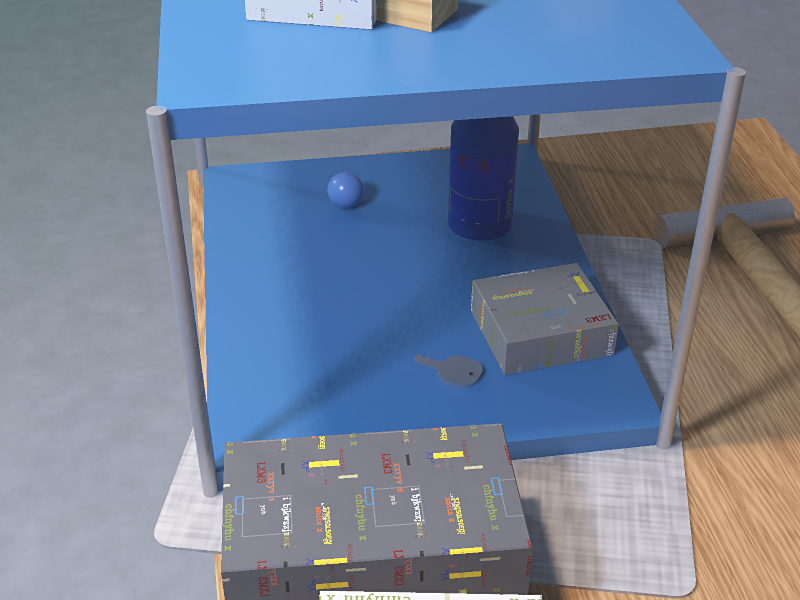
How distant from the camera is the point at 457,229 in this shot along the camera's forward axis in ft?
2.946

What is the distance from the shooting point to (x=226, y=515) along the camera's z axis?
608 millimetres

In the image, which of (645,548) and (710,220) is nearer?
(710,220)

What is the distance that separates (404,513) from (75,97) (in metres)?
2.524

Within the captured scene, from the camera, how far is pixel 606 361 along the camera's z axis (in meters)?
0.780

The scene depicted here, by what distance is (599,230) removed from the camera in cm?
93.9

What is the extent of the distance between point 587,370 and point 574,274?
0.076 metres

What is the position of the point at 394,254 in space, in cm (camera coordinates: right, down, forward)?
(-0.4, -3.5, 87.9)

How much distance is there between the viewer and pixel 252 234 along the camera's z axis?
90.1 centimetres

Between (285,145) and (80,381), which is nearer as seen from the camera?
(80,381)

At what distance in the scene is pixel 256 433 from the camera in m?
0.724

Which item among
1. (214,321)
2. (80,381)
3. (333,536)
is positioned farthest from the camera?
(80,381)

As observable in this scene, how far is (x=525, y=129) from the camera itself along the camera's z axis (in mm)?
2782

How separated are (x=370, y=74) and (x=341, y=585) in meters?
0.262

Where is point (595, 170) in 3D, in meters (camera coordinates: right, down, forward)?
(0.173, -0.114, 1.014)

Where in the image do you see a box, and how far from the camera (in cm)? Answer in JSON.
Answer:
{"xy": [543, 318], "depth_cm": 77.1}

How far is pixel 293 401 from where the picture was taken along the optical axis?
2.454ft

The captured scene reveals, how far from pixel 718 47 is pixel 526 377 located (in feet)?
8.575

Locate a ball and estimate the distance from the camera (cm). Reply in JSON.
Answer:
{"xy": [345, 189], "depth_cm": 91.1}
